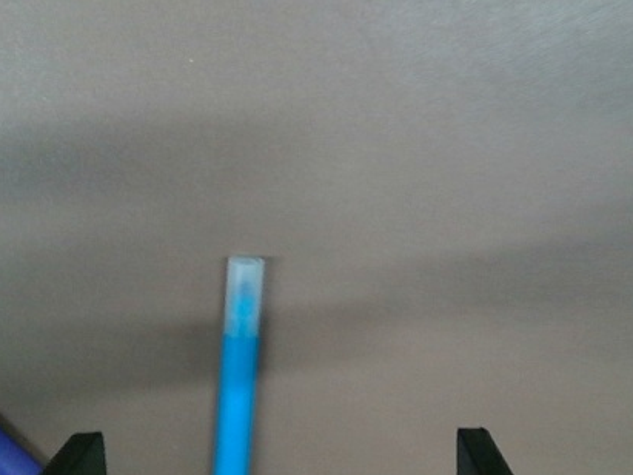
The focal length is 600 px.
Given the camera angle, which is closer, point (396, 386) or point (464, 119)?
point (464, 119)

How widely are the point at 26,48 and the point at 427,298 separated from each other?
203 mm

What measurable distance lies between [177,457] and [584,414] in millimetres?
201

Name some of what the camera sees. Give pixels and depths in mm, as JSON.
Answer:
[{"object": "marker", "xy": [237, 404], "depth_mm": 276}]

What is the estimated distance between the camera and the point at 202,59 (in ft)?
0.806

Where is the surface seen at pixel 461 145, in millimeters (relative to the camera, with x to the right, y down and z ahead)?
(63, -40, 258)

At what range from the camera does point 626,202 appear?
0.876 ft

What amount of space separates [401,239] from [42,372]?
6.99 inches

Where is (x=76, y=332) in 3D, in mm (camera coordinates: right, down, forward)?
(-110, 43, 275)

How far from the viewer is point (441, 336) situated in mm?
281

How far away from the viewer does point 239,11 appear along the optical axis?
0.241 metres

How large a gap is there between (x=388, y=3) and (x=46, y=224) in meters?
0.175

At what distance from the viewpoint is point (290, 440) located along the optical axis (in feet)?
0.960

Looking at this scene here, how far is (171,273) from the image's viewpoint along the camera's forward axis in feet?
0.883

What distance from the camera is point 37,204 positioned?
25.9 centimetres

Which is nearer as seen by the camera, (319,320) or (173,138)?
(173,138)

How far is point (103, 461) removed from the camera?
0.149 m
